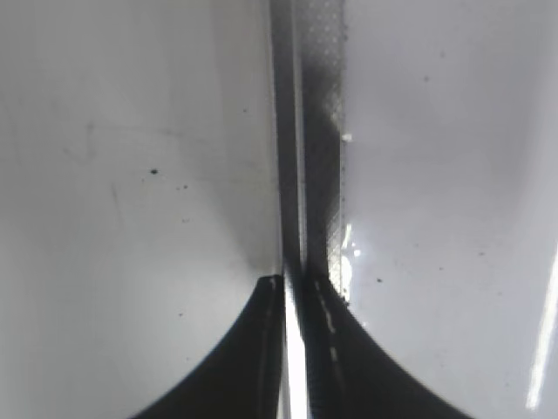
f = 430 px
Can you tell how far the point at (320,237) is from the camera? Measure in cm. -> The distance from the camera to the point at (320,237) is 10.6 cm.
The point at (32,197) is how far from the camera? Measure in cm. -> The depth of the point at (32,197) is 10.7 cm.
How far from the camera would you say the point at (185,281) is? Measure in cm. -> The point at (185,281) has a depth from the camera of 11.6 cm.
What depth would a depth sensor at the camera report for the point at (237,45)? Measure in cm. -> In this image, the depth of the point at (237,45) is roughly 9.0 cm.
The point at (145,16) or the point at (127,274): which one is nearer the camera? -> In the depth comparison of the point at (145,16) and the point at (127,274), the closer one is the point at (145,16).
How far is the point at (35,221) from me, looking through this camera? Measure in cm. -> From the lens, the point at (35,221) is about 10.9 cm away.
